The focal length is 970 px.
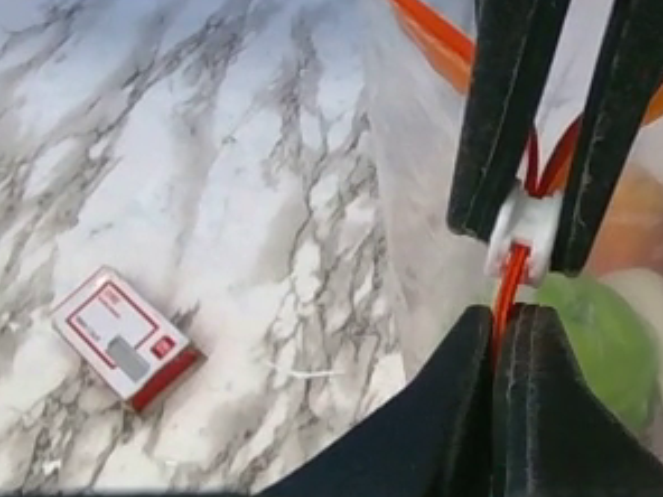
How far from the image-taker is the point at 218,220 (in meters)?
0.511

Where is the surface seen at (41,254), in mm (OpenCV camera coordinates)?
(-144, 2, 540)

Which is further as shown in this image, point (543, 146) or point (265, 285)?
point (265, 285)

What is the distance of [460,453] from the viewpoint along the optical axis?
0.301 feet

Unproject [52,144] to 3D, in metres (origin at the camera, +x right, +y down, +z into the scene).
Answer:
(-0.151, -0.059, 0.588)

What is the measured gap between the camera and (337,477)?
0.282 ft

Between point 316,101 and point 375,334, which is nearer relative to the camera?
point 375,334

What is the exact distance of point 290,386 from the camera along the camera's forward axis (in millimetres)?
440

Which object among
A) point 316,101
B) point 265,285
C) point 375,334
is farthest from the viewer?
point 316,101

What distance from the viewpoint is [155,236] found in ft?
1.703

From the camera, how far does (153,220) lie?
1.728 ft

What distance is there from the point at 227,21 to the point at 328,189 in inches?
6.25

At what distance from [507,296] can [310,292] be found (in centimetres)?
32.5

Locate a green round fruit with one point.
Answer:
(612,341)

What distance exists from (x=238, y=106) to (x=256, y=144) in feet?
0.110

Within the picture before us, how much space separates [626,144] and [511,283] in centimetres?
2.8

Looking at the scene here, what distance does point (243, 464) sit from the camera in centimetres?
42.7

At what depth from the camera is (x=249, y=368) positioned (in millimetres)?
453
